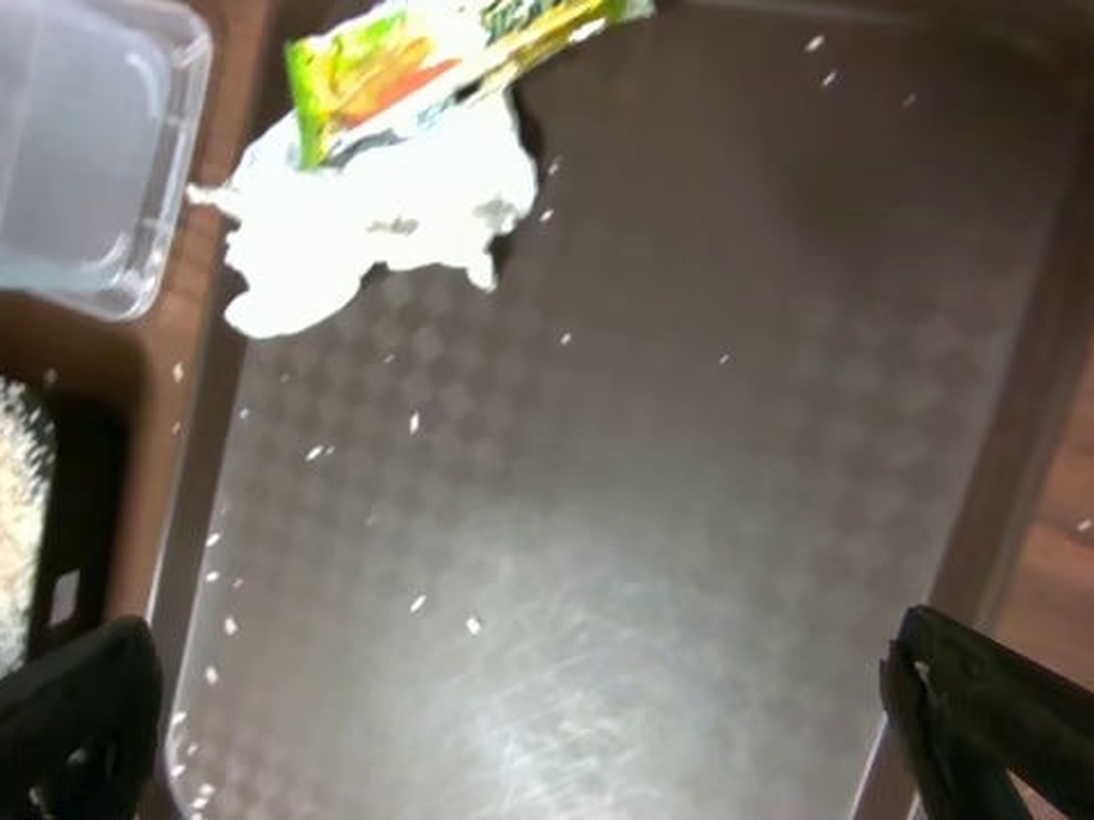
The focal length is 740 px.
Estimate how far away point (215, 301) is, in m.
0.322
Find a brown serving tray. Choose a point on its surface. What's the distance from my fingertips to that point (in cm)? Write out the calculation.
Where the fingertips would meet: pixel (509, 678), depth ≈ 9.5 cm
Brown serving tray: pixel (716, 463), depth ≈ 25.2 cm
Forward = object depth - fingertip depth = 25.2 - 9.5 = 15.7 cm
Right of the fingertips ≈ 7.0 cm
Down from the fingertips ≈ -1.5 cm
Total distance = sqrt(forward^2 + right^2 + down^2) = sqrt(15.7^2 + 7.0^2 + (-1.5)^2) = 17.3 cm
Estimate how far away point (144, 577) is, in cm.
34.0
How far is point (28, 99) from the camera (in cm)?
26.8
